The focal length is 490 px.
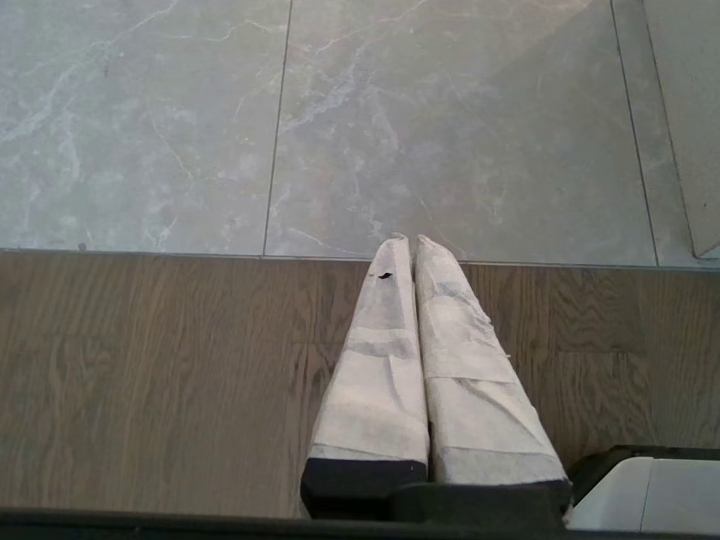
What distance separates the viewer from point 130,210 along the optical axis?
77.5 centimetres

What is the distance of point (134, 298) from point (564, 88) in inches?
31.42

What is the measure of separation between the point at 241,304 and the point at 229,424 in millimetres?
172

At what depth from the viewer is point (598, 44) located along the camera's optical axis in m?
0.893

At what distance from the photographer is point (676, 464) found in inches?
16.36

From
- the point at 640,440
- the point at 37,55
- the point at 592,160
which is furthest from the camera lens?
the point at 37,55

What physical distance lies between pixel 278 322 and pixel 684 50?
787mm

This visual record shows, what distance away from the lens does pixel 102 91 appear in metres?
0.854

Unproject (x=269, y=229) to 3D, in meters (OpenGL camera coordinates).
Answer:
(-0.143, 0.064, -0.766)

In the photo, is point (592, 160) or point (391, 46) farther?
point (391, 46)

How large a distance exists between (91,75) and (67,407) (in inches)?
22.62

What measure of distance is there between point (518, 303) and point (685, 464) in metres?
0.336

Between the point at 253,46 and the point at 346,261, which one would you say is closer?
the point at 346,261

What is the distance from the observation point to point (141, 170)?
800mm

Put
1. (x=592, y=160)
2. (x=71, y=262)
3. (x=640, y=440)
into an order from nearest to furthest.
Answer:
(x=640, y=440), (x=71, y=262), (x=592, y=160)

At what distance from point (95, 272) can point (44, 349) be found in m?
0.129

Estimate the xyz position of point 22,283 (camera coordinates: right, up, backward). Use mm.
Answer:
(-511, -21, -733)

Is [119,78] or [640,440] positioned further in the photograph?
[119,78]

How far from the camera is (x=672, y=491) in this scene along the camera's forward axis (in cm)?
41.2

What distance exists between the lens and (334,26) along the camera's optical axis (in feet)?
2.978

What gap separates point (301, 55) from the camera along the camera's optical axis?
2.897 feet

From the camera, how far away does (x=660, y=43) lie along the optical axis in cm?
86.0

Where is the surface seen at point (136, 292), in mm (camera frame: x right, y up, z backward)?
(-335, -33, -728)
